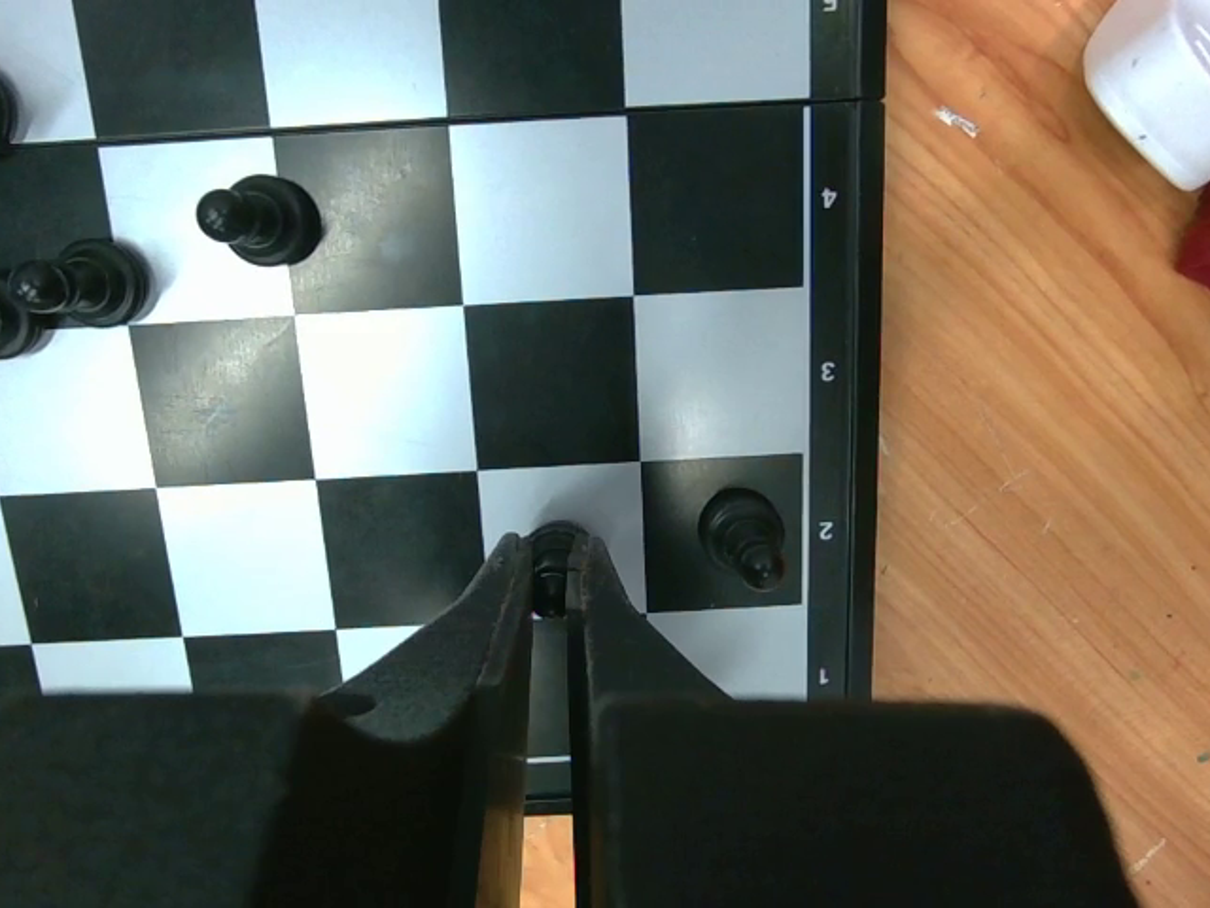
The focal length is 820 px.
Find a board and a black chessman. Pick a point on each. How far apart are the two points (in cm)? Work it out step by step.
Board: pixel (174, 506), depth ≈ 15.8 cm
Black chessman: pixel (258, 216), depth ≈ 13.4 cm
Difference across the image ≈ 5.6 cm
Depth difference = 15.8 - 13.4 = 2.4 cm
Distance = √(difference across the image² + depth difference²) = √(5.6² + 2.4²) = 6.1 cm
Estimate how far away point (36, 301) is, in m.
0.129
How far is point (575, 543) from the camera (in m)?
0.137
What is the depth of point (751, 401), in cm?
15.4
